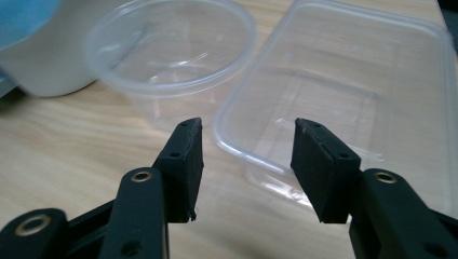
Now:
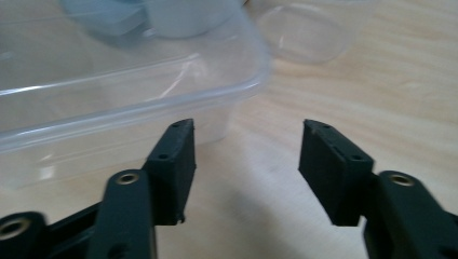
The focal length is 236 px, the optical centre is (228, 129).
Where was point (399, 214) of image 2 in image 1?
on the gripper
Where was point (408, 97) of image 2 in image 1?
[264, 123]
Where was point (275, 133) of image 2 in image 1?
hidden
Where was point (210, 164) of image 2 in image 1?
hidden
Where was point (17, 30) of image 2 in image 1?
out of view
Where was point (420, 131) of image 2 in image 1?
[269, 154]
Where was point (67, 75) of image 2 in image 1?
out of view
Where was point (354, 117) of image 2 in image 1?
[211, 151]
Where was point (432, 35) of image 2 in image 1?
[293, 59]
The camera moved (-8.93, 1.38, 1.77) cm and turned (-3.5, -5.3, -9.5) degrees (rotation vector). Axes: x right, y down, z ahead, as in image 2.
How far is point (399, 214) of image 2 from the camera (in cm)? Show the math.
In image 1: it moves with the camera, so can't triangulate
Depth by eye ≈ 5.5 cm
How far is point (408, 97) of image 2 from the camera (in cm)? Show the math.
In image 1: (264, 123)
Lens distortion: small
With the camera's turn undone = (264, 123) rotated by (3.5, 5.3, 9.5) degrees = (288, 116)
Shift in x = 288 - 408 = -120 px
Pixels from centre = 288 - 228 = 60 px
Depth = (focal length * move right - pixels from centre * move ahead) / shift = (236 * (-8.93) - 60 * 1.77) / (-120) = (-2107.48 - 106.2) / (-120) = -2213.68 / (-120) = 18.4 cm
